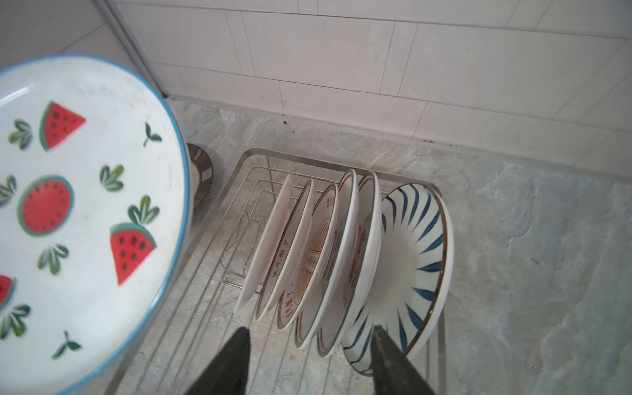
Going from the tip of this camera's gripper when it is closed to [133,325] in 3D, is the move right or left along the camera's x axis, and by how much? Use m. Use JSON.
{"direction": "left", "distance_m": 0.109}

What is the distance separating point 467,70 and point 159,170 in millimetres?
496

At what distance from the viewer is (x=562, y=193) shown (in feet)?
1.350

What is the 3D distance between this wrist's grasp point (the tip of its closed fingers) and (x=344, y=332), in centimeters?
9.7

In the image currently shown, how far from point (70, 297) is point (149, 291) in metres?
0.061

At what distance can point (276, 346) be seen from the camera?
32.7 cm

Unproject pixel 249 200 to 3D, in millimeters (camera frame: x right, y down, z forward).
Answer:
(-116, -17, 450)

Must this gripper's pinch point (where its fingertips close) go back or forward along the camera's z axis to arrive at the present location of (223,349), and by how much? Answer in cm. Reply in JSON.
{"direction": "back", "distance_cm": 1.8}

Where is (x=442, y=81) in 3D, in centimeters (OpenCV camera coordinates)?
(25.6, -22.4, 41.4)

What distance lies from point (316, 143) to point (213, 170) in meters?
0.235

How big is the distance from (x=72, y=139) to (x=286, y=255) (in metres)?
0.186

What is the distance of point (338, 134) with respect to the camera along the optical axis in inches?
20.67

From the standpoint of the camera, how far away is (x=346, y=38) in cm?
41.0

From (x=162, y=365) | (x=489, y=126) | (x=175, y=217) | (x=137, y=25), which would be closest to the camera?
(x=175, y=217)

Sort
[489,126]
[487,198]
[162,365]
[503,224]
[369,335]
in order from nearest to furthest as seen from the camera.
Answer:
[369,335]
[162,365]
[503,224]
[487,198]
[489,126]

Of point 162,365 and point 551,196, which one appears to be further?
point 551,196

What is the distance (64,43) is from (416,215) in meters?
0.750

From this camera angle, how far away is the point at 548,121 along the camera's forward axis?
41.0 cm

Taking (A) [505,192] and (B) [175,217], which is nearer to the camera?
(B) [175,217]

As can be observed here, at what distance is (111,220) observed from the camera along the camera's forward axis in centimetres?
15.3

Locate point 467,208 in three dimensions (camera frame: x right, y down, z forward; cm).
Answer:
(29.9, -0.1, 41.1)

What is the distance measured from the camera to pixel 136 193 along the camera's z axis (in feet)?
0.497

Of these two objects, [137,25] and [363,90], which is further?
[137,25]

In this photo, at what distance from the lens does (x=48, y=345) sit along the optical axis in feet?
0.473

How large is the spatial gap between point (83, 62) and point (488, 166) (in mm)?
607

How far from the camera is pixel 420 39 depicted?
1.236 ft

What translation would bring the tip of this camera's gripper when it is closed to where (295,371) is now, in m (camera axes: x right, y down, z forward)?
(-0.015, 0.161, 0.216)
